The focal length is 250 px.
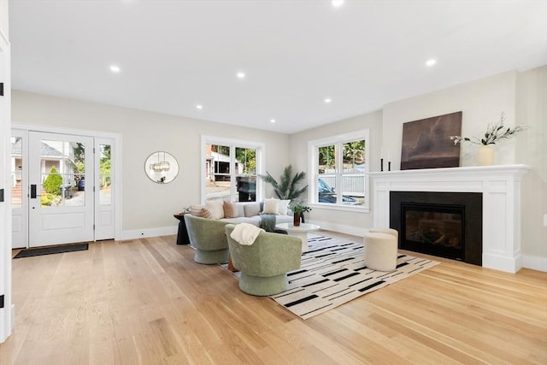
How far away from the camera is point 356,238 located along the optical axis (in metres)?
5.51

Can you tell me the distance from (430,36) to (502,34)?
0.78m

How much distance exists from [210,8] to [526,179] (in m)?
4.60

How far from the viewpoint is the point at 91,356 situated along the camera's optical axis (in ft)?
5.70

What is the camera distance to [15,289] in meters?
2.82

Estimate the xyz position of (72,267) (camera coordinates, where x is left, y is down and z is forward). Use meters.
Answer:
(2.84, 1.19, 3.59)

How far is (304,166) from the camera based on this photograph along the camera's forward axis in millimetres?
7242

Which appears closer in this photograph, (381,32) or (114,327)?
(114,327)

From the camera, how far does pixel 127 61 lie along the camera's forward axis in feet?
11.0

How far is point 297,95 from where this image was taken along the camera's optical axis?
4.55m

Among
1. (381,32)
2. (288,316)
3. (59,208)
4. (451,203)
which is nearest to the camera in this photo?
(288,316)

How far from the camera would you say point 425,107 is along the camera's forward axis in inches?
177

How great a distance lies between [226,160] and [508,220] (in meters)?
5.69

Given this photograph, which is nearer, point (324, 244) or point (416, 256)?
point (416, 256)

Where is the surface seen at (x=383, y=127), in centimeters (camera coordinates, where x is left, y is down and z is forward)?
(-220, -110, 511)

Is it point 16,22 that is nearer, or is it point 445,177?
point 16,22

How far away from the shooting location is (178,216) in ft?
16.6

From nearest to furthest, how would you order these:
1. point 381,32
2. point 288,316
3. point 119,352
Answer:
point 119,352 → point 288,316 → point 381,32

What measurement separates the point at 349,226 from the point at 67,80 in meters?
5.96

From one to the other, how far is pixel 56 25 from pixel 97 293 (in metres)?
2.82

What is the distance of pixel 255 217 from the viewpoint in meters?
5.67

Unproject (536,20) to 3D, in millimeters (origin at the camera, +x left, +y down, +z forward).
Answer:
(-2594, -1603, 2512)

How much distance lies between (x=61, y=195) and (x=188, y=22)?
4277 mm
